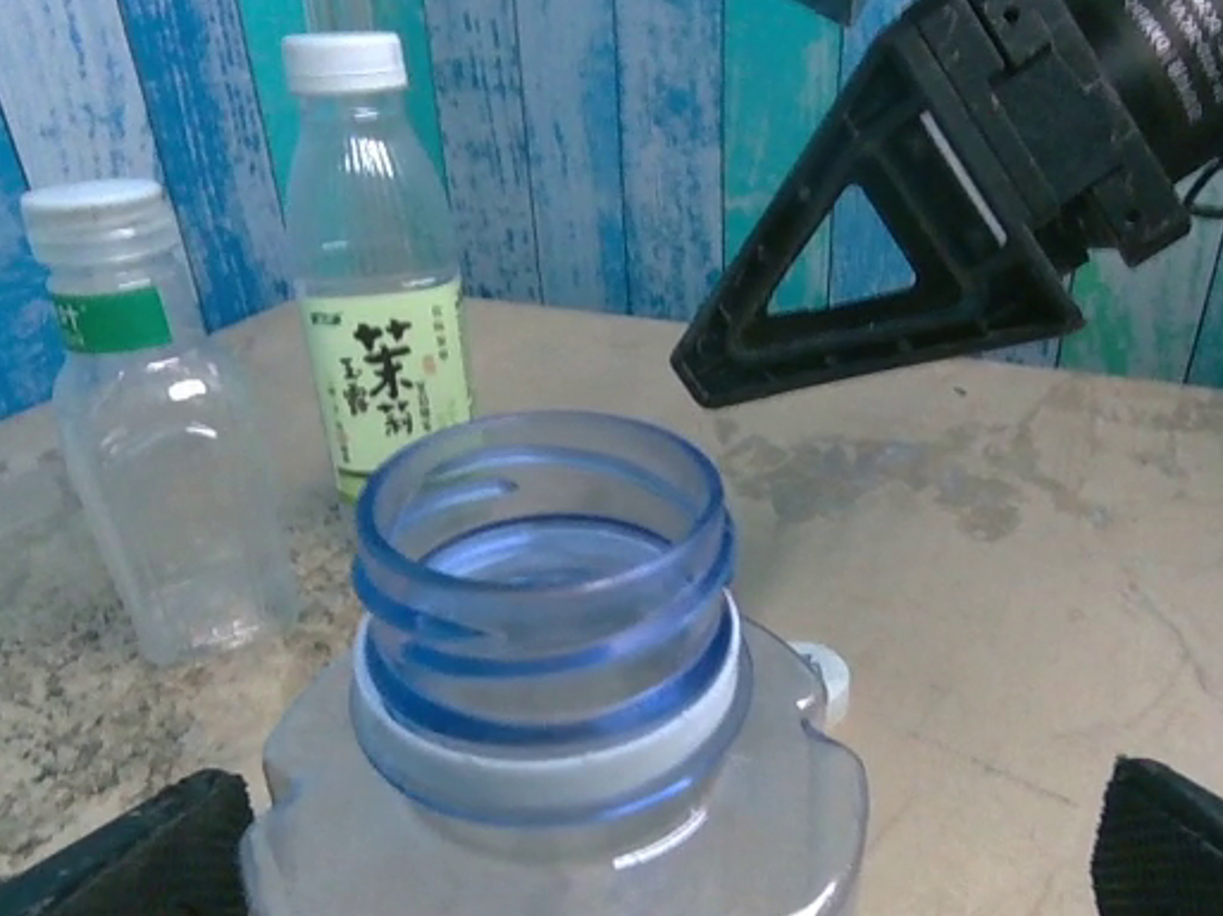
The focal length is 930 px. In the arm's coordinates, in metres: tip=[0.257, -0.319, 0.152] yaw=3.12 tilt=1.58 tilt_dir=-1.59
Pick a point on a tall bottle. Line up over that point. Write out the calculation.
Tall bottle: at (368, 215)
Going straight down, the gripper lands: below the image
Offset right in the image ≈ -0.108 m
Offset up in the image ≈ 0.267 m
Image right, in the arm's axes = (cos(yaw), sin(yaw)) = (cos(3.12), sin(3.12)) = (-1.000, 0.022)
Image up, in the arm's axes = (-sin(yaw), cos(yaw)) = (-0.022, -1.000)
Move = offset right × image right + offset up × image up = -0.108 × (-1.000, 0.022) + 0.267 × (-0.022, -1.000) = (0.102, -0.269) m
Target = tip + move = (0.257, -0.319) + (0.102, -0.269) = (0.359, -0.588) m
Distance to move = √(0.102² + (-0.269)²) = 0.288 m
Lined up before moving (within 0.02 m)? 0.288 ≥ 0.02, so no
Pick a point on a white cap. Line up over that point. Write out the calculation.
White cap: at (363, 60)
Going straight down, the gripper lands: below the image
Offset right in the image ≈ -0.103 m
Offset up in the image ≈ 0.272 m
Image right, in the arm's axes = (cos(yaw), sin(yaw)) = (cos(3.12), sin(3.12)) = (-1.000, 0.022)
Image up, in the arm's axes = (-sin(yaw), cos(yaw)) = (-0.022, -1.000)
Move = offset right × image right + offset up × image up = -0.103 × (-1.000, 0.022) + 0.272 × (-0.022, -1.000) = (0.097, -0.274) m
Target = tip + move = (0.257, -0.319) + (0.097, -0.274) = (0.354, -0.593) m
Distance to move = √(0.097² + (-0.274)²) = 0.291 m
Lined up before moving (within 0.02 m)? 0.291 ≥ 0.02, so no
